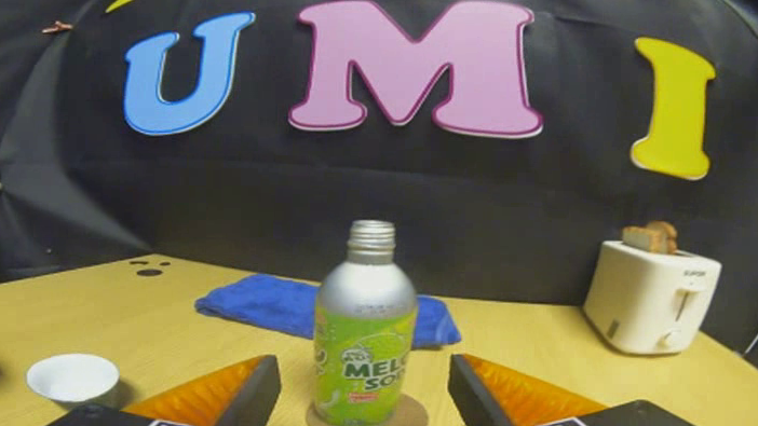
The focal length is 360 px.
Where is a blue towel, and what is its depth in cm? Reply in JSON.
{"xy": [262, 300], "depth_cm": 45.8}
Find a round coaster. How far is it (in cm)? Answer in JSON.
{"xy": [407, 424], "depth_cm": 23.9}
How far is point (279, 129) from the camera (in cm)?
55.9
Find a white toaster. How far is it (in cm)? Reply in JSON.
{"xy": [651, 289], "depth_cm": 30.9}
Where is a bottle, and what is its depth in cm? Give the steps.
Position in the image: (368, 302)
Endpoints: (315, 322), (414, 327)
Size in pixels = sqrt((414 - 315)^2 + (327 - 322)^2) = 99 px
Actual size: about 6.0 cm
Distance from the camera = focal length * actual size / size in pixels = 360 * 6.0 / 99 = 21.8 cm
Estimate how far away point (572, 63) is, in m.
0.387
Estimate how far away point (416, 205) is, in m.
0.546
